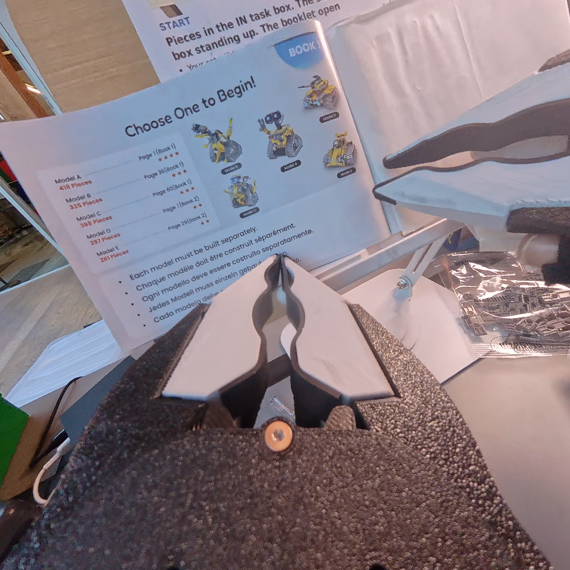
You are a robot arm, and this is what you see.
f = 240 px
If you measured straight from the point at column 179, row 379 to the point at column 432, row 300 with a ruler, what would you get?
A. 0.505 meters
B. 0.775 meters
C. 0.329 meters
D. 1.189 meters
C
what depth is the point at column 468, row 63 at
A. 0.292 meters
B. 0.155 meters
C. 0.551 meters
B
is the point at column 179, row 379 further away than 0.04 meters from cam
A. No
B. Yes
B
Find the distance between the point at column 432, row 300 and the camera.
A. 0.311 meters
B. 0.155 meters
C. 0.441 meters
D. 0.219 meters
A
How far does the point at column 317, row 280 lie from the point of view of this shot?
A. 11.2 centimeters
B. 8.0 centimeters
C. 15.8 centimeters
A
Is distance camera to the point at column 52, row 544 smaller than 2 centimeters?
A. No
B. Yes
A
